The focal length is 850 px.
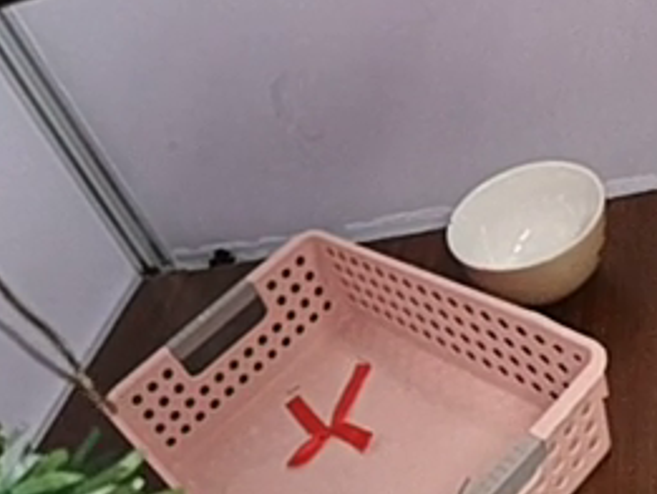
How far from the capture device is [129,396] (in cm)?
59.0

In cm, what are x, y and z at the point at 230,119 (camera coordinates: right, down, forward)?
(-9.4, -12.2, 80.4)

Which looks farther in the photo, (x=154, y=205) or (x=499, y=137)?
(x=154, y=205)

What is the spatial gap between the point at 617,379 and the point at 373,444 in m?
0.167

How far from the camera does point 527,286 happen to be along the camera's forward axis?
56.3 cm

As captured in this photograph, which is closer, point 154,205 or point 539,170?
point 539,170

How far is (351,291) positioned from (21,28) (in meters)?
0.430

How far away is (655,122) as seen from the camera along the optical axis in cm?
67.9

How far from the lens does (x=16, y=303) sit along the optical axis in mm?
770

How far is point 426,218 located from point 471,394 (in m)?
0.280

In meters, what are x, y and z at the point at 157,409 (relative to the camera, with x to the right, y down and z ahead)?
(-0.124, 0.120, 0.604)

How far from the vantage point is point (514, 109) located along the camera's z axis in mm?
712

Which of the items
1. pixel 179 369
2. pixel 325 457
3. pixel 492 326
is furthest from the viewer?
pixel 179 369

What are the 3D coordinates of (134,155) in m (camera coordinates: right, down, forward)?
(-0.202, -0.096, 0.865)

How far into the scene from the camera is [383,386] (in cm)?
60.0

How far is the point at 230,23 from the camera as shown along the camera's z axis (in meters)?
0.730

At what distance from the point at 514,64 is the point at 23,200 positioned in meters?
0.484

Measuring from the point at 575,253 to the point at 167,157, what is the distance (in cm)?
46.3

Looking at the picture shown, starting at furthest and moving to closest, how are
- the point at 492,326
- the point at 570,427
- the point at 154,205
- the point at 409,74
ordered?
the point at 154,205
the point at 409,74
the point at 492,326
the point at 570,427

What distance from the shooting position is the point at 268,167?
0.828 metres

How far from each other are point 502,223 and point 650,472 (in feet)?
0.746

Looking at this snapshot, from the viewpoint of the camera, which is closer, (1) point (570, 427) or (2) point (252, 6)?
(1) point (570, 427)

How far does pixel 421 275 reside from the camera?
1.800 feet
